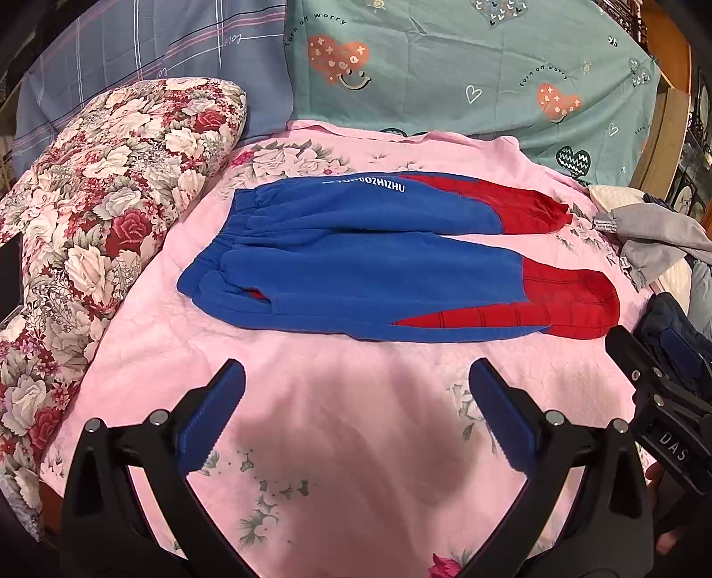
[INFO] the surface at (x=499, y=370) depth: 239 millimetres
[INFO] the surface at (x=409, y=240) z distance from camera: 354 millimetres
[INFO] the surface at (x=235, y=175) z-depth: 444 millimetres
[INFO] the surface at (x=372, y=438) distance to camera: 191 millimetres
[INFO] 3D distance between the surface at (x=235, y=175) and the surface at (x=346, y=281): 325 millimetres
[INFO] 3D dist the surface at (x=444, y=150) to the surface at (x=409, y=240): 354 millimetres
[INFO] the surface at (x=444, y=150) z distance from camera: 560 millimetres
